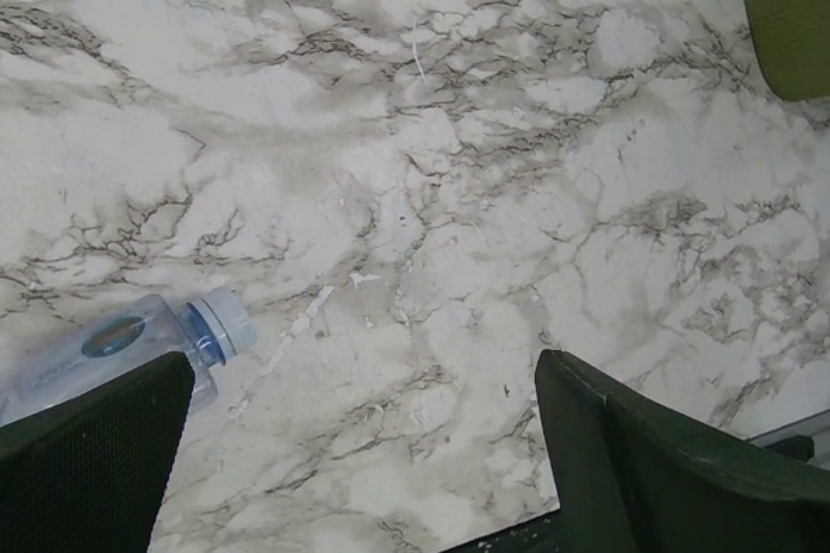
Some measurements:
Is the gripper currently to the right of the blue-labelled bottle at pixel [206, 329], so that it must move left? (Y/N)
Y

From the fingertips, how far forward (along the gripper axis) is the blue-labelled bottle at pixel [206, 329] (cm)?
About 7.5cm

